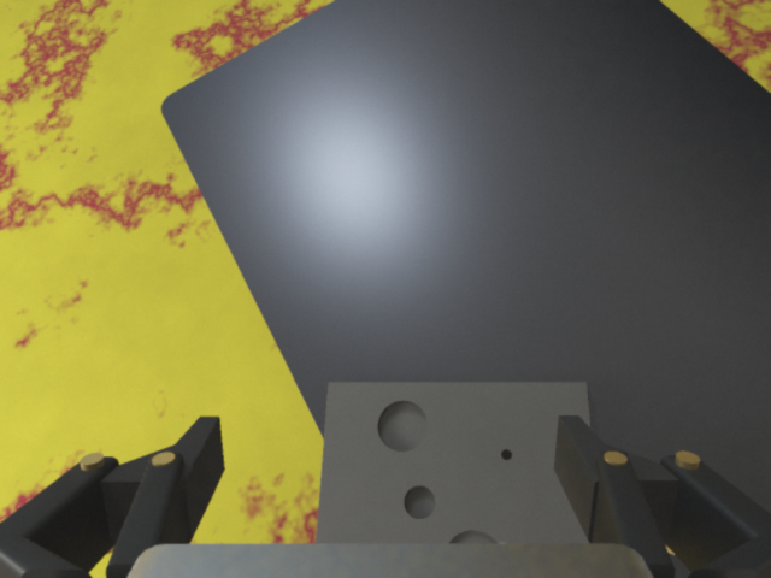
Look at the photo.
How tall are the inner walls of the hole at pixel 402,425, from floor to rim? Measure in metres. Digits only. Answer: 0.006
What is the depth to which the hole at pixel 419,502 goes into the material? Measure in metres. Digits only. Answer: 0.006
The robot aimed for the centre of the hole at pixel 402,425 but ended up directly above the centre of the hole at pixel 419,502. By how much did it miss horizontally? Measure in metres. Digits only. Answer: 0.036
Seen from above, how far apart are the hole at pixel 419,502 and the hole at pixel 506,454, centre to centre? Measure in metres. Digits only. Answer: 0.046
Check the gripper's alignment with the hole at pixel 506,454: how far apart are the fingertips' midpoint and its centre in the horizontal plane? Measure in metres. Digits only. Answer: 0.034
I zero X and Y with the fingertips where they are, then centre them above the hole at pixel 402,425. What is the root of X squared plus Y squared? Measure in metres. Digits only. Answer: 0.033
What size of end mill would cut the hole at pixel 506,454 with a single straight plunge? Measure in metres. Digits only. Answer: 0.005
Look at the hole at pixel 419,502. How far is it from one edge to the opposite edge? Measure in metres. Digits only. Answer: 0.015
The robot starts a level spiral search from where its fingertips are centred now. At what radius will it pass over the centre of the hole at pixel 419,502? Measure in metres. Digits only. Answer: 0.013
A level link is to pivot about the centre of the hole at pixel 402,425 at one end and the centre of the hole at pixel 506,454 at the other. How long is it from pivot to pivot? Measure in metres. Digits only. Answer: 0.051
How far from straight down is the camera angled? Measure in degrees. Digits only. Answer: 25
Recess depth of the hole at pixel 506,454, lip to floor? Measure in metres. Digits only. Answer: 0.005
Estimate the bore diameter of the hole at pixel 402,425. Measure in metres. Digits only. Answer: 0.025
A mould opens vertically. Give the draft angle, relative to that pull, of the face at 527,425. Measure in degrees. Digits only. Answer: 90
